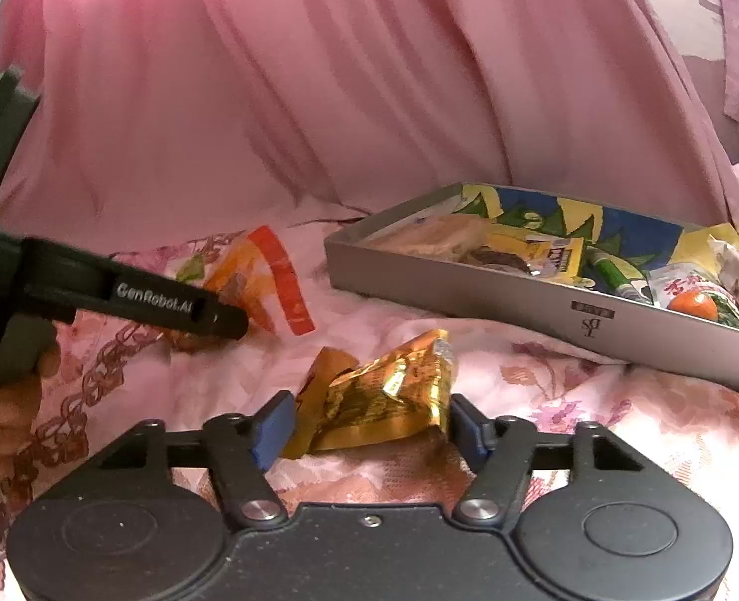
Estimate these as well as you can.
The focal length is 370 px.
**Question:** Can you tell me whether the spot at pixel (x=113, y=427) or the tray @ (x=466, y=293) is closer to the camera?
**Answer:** the spot at pixel (x=113, y=427)

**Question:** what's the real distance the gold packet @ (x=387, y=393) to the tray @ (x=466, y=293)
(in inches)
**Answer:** around 3.5 in

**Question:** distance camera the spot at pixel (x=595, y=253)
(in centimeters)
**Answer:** around 25.4 cm

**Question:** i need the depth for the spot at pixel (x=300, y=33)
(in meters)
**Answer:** around 0.338 m

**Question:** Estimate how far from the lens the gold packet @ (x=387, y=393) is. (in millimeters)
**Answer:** around 141 mm

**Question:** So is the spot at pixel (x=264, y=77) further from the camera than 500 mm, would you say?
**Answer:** no

